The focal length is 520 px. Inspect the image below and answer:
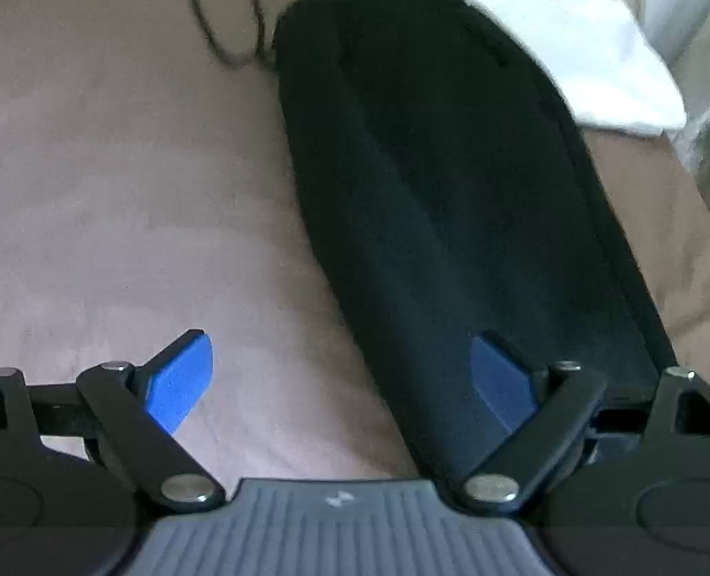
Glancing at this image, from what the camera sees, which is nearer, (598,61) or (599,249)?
(599,249)

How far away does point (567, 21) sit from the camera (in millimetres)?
524

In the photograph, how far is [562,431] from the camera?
81mm

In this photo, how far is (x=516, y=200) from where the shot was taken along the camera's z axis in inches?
14.54

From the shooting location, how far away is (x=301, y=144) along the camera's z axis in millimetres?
350

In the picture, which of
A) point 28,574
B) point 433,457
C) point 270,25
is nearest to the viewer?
point 28,574

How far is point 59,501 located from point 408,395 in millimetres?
243

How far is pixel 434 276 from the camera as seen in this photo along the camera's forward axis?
12.69 inches

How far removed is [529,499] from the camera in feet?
0.216

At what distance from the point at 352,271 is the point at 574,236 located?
0.174 metres

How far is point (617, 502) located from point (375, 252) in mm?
264

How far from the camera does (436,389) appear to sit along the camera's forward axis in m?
0.288

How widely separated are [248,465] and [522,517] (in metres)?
0.226

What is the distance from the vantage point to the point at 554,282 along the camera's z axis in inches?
13.87

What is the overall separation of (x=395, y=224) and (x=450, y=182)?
6.8 cm

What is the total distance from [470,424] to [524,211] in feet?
0.553

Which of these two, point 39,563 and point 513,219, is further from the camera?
point 513,219

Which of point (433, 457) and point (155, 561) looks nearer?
point (155, 561)

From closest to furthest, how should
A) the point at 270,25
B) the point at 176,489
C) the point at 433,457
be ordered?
the point at 176,489 < the point at 433,457 < the point at 270,25

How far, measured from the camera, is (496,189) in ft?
1.216

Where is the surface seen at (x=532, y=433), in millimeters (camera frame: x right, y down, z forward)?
(30, 25, 81)

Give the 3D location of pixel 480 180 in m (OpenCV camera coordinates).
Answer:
(0.094, -0.079, 0.372)

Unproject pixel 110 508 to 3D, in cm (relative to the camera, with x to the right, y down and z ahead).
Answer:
(-3.1, 2.9, 5.7)
